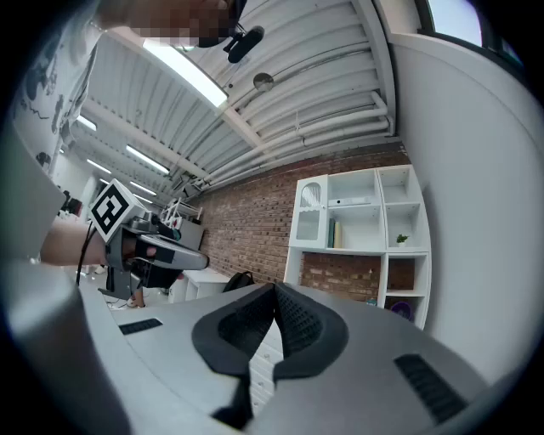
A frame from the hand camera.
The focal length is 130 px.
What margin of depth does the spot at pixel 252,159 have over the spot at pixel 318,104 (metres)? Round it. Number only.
0.8
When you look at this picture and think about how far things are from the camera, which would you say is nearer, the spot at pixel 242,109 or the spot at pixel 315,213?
spot at pixel 315,213
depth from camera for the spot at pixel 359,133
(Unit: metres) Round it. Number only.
1.2
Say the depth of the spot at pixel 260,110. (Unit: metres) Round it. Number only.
1.5
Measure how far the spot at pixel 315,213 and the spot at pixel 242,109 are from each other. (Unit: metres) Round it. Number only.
1.9
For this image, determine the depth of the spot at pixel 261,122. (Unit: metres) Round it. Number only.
1.7
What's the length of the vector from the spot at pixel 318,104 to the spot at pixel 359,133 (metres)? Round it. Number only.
0.6
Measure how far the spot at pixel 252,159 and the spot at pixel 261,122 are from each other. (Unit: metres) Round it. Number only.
0.6
